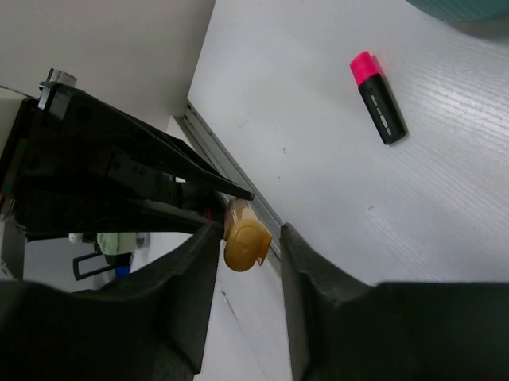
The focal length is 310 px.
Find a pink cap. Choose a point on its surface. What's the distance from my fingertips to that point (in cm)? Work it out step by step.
Where the fingertips would meet: at (249, 228), depth: about 14.9 cm
Pink cap: at (365, 69), depth: about 33.2 cm
Forward = object depth - fingertip depth = 33.2 - 14.9 = 18.3 cm
Right of the fingertips: about 11.7 cm
Down from the fingertips: about -14.6 cm
Total distance = sqrt(forward^2 + right^2 + down^2) = sqrt(18.3^2 + 11.7^2 + (-14.6)^2) = 26.2 cm
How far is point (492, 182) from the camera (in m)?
0.25
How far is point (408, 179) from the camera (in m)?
0.30
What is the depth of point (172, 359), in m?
0.07
